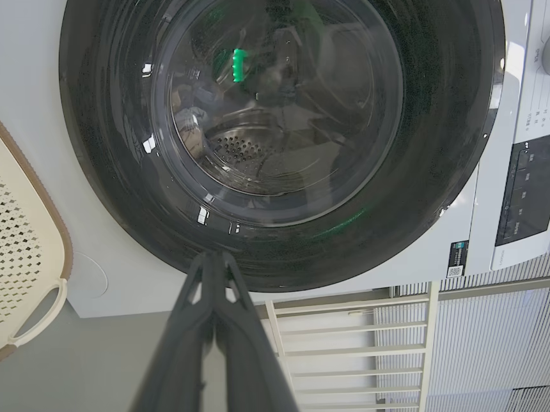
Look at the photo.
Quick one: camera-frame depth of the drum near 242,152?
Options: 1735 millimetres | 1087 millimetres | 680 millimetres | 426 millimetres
426 millimetres

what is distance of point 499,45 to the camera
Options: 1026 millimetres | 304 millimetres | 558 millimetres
304 millimetres

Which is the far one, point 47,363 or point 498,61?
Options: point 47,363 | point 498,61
point 47,363

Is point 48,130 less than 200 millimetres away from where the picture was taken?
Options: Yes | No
No

